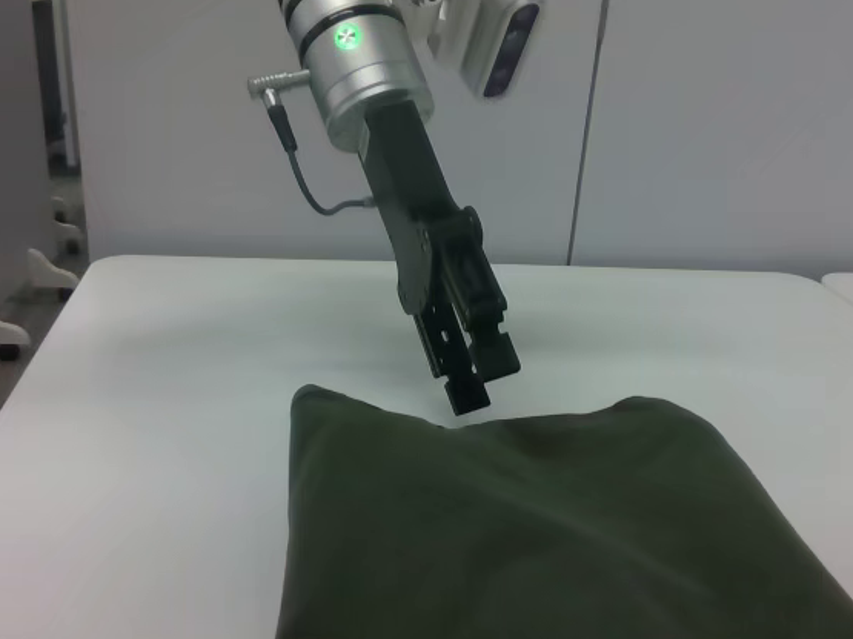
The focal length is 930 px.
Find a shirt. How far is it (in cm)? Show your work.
Position in the image: (555, 566)
Edge pixels: (288, 552), (810, 552)
Apparent span = 810 − 288 = 522 px
Real span ≈ 22.0 cm
Depth = focal length × real span / apparent span = 930 × 22.0 / 522 = 39.2 cm
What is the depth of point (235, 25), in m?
0.69
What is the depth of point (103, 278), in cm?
67.8
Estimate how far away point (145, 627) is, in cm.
34.6
